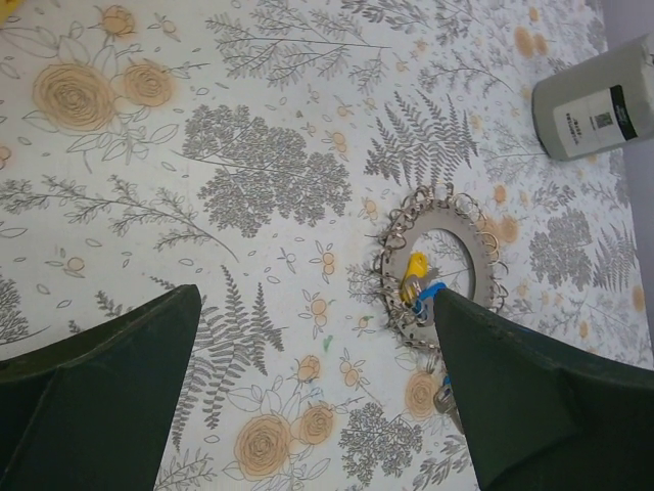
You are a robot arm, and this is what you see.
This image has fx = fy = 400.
My fingers vs the grey cylinder: how far apart, left to right? (in mm) Leave out the unit. Count left as positive. Answer: -294
